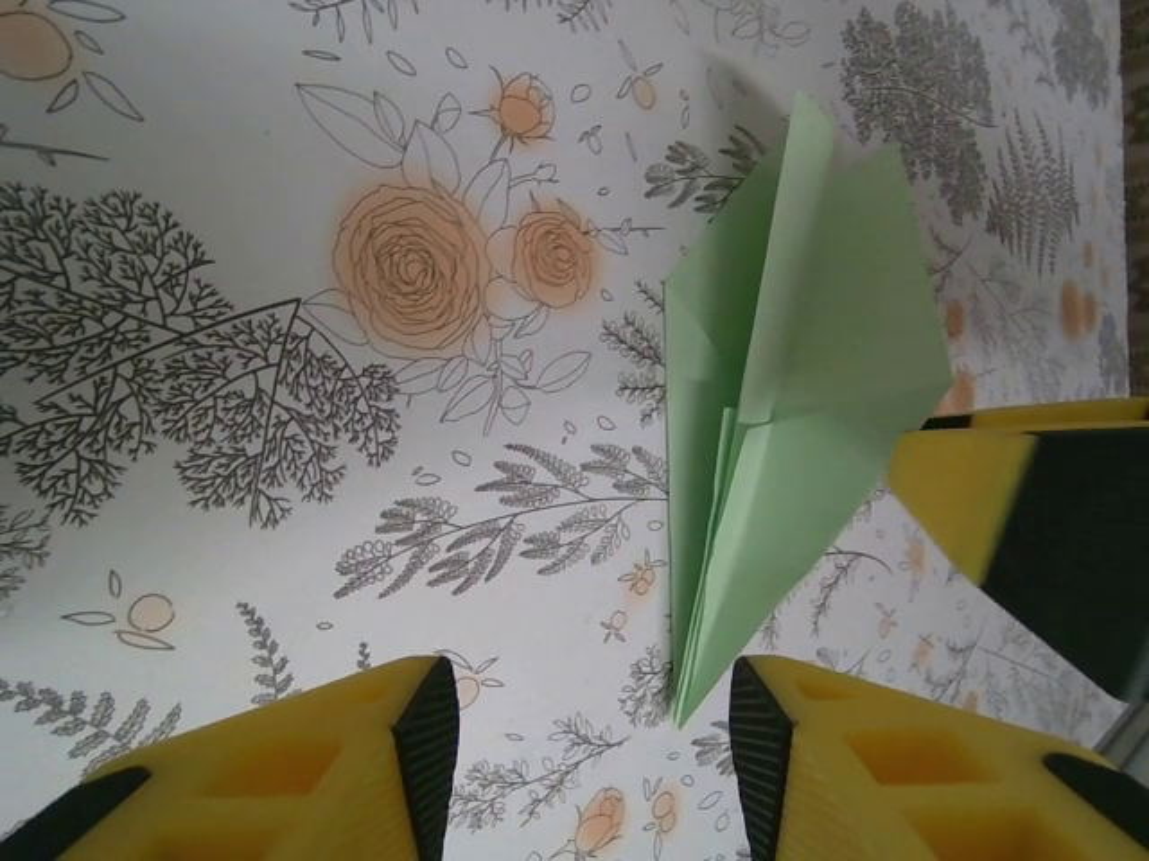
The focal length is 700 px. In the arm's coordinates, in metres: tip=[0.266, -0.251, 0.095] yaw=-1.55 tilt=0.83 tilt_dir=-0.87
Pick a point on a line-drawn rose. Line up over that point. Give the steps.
Line-drawn rose: pixel (413, 269)
Spot straight below the gripper: (356, 597)
Error right in the picture ≈ 0.014 m
Error up in the picture ≈ 0.075 m
Picture right, in the arm's axes = (cos(yaw), sin(yaw)) = (cos(-1.55), sin(-1.55)) = (0.021, -1.000)
Picture up, in the arm's axes = (-sin(yaw), cos(yaw)) = (1.000, 0.021)
Move = error right × picture right + error up × picture up = 0.014 × (0.021, -1.000) + 0.075 × (1.000, 0.021) = (0.075, -0.012) m
Target = tip + move = (0.266, -0.251) + (0.075, -0.012) = (0.341, -0.263) m
Distance to move = √(0.075² + (-0.012)²) = 0.076 m
Lined up already (within 0.02 m)? 0.076 ≥ 0.02, so no
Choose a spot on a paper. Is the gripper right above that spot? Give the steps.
Paper: pixel (808, 357)
Spot straight below the gripper: (356, 597)
Error right in the picture ≈ 0.129 m
Error up in the picture ≈ 0.059 m
Picture right, in the arm's axes = (cos(yaw), sin(yaw)) = (cos(-1.55), sin(-1.55)) = (0.021, -1.000)
Picture up, in the arm's axes = (-sin(yaw), cos(yaw)) = (1.000, 0.021)
Move = error right × picture right + error up × picture up = 0.129 × (0.021, -1.000) + 0.059 × (1.000, 0.021) = (0.062, -0.128) m
Target = tip + move = (0.266, -0.251) + (0.062, -0.128) = (0.328, -0.379) m
Distance to move = √(0.062² + (-0.128)²) = 0.142 m
Lined up (within 0.02 m)? 0.142 ≥ 0.02, so no
